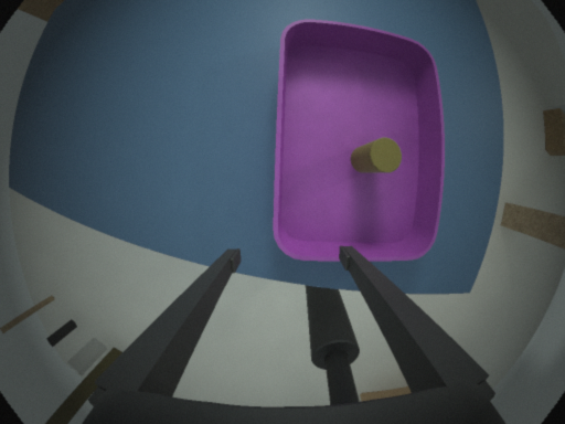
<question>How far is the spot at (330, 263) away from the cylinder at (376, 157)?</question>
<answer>6.6 inches</answer>
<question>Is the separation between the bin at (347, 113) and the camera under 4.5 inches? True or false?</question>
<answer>False</answer>
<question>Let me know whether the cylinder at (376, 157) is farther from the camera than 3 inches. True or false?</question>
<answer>True</answer>
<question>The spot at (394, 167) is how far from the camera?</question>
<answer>7.3 inches</answer>
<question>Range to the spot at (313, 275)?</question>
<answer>11.6 inches</answer>
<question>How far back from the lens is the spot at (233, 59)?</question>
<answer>9.6 inches</answer>
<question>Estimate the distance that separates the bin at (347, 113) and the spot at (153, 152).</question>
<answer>11.5 inches</answer>
